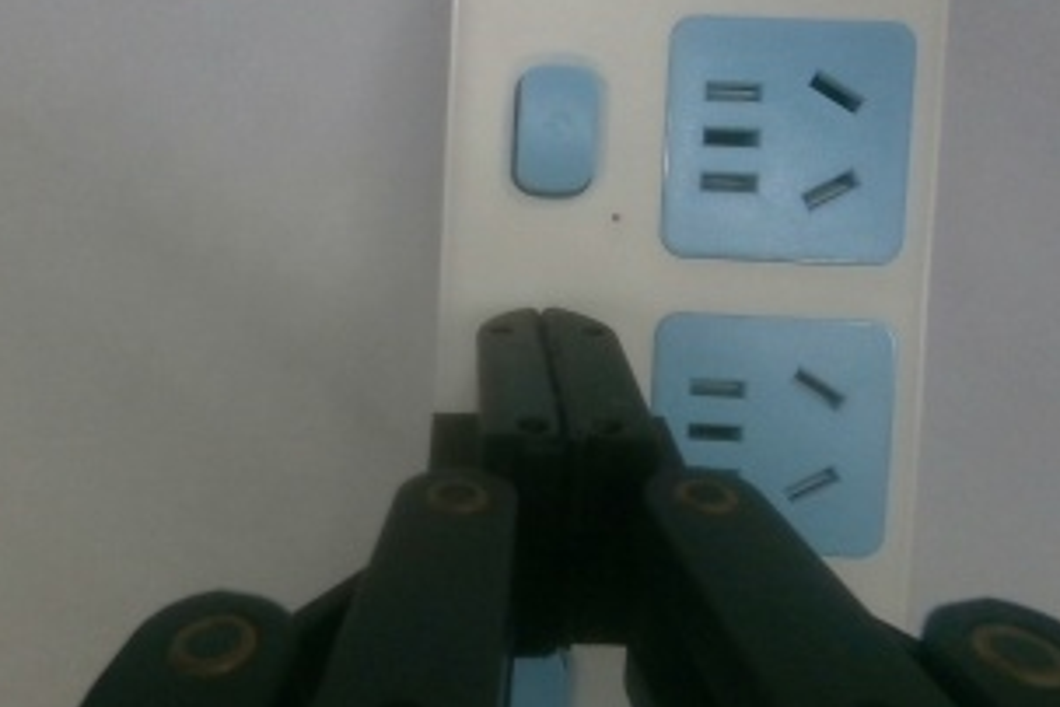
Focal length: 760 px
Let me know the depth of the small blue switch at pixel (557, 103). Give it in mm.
Approximately 108mm.
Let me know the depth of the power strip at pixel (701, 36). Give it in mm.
Approximately 107mm.
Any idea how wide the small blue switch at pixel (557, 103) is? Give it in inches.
Close to 0.4in.
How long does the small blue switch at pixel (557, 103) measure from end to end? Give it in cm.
About 1.8cm.
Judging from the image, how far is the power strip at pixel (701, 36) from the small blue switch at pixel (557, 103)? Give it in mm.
Straight line: 22mm.
